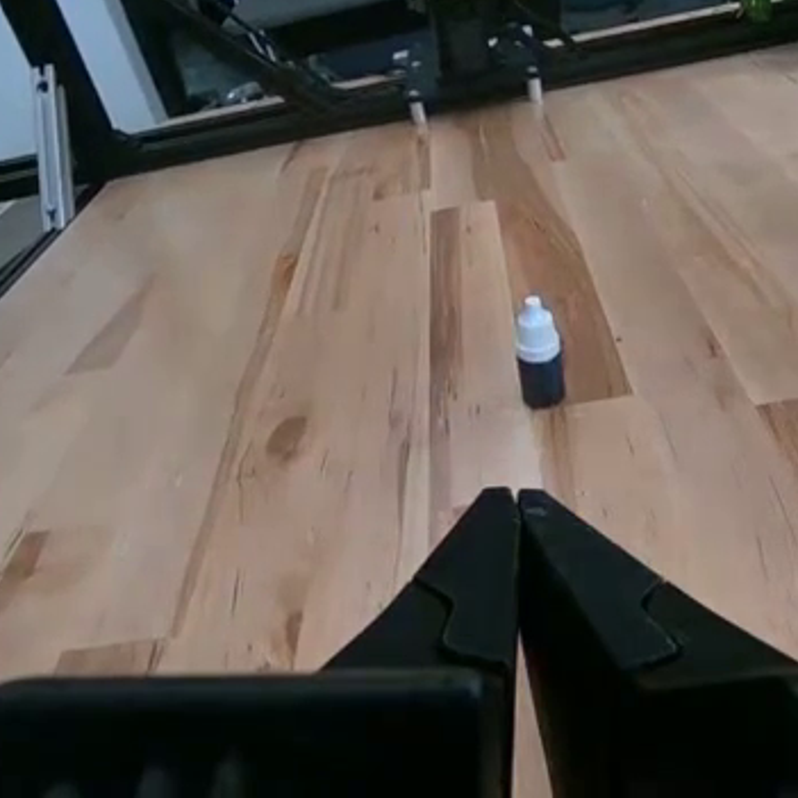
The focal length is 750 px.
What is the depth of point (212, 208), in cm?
60.3
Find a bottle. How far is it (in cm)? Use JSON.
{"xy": [537, 335], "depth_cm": 30.2}
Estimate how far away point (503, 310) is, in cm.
39.0
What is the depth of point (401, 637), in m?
0.064
